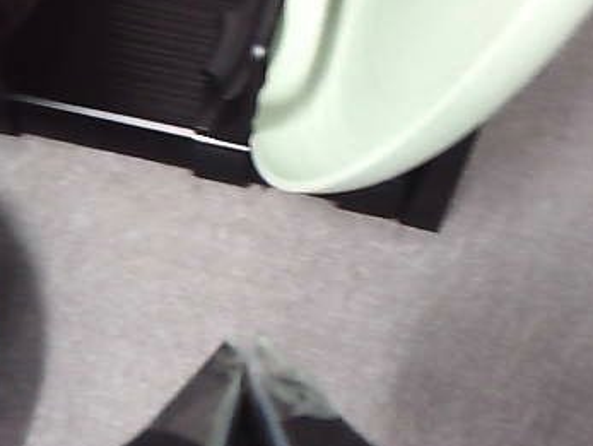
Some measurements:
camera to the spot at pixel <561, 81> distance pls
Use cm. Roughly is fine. I'd estimate 34 cm.
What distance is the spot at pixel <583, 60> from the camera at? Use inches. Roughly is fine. Close to 14 in.
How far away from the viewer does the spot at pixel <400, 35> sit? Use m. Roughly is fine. I'd estimate 0.29 m.
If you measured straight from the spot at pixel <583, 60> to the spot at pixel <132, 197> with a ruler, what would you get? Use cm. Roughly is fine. Looks like 20 cm.
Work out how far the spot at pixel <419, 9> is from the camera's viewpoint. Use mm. It's about 282 mm away.
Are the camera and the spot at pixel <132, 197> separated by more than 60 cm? no
